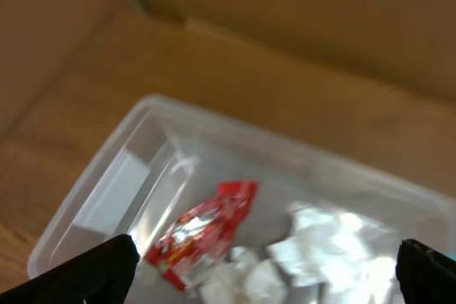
Compared with the fingertips, the shiny red snack wrapper sits off to the side by 3.1in to the left.
The remaining forward travel before the fingers are even with the shiny red snack wrapper is 5.7in.
